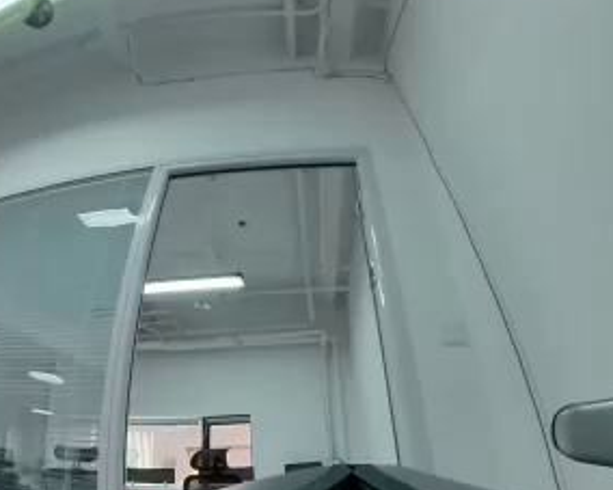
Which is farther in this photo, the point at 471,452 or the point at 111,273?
the point at 111,273

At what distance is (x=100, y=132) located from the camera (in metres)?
1.828

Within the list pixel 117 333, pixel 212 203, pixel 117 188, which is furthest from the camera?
pixel 212 203

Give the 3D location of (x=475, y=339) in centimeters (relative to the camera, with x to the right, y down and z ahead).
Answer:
(57.5, 31.1, 97.5)

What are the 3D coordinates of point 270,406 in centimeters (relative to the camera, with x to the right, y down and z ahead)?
(-59.7, 244.5, 457.2)

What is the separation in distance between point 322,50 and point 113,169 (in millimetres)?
1365

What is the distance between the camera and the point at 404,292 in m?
1.124

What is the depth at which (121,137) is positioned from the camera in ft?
5.827

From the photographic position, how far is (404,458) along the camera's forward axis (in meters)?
0.805

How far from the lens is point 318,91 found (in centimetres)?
191.2

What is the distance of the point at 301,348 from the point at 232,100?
13.514 ft

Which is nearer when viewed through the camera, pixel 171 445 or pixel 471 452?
pixel 471 452

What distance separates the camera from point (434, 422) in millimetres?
850

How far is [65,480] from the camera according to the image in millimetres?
839

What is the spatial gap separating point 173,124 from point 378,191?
47.50 inches

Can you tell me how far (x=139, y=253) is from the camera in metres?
1.334

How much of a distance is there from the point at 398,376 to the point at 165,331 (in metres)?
4.870
